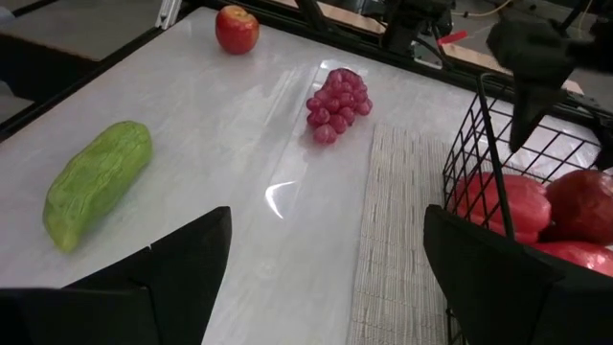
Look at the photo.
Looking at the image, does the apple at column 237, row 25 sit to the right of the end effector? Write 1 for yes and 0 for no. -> 0
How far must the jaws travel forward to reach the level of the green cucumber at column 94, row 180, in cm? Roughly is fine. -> 13 cm
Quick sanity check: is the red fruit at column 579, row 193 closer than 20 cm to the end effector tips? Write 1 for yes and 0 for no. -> 0
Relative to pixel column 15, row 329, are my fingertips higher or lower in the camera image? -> higher
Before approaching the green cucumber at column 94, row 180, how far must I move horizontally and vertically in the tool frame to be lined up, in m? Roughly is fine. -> 0.18 m left, 0.04 m down
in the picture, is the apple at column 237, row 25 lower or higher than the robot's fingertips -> higher
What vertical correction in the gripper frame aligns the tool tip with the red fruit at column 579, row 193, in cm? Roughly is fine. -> 6 cm down
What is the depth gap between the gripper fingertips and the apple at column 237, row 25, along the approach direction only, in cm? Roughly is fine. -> 38 cm
